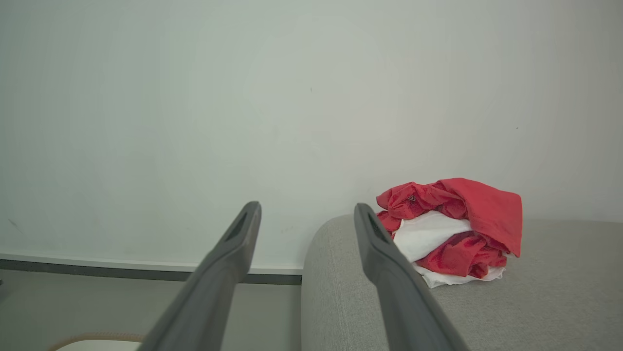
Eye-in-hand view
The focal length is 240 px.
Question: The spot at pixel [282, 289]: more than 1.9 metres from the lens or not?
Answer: Nope.

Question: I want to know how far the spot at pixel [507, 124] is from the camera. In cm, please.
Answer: That's 60.1 centimetres.

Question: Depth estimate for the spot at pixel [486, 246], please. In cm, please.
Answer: Close to 31.3 centimetres.

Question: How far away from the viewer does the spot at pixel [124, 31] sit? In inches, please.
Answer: About 19.7 inches from the camera.

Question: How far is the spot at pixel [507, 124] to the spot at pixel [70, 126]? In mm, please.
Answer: That's roughly 1130 millimetres.

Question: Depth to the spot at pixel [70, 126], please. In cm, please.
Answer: Looks like 57.1 centimetres.

